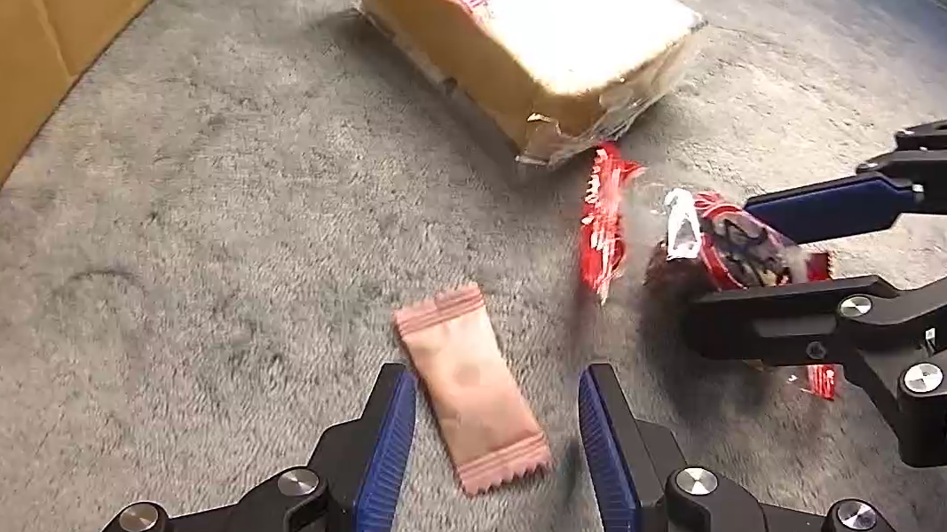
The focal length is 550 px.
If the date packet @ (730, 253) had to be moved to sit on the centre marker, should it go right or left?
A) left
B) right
A
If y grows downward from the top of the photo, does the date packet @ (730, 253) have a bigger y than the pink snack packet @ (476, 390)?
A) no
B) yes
A
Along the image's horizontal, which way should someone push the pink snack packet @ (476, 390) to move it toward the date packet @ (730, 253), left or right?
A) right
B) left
A
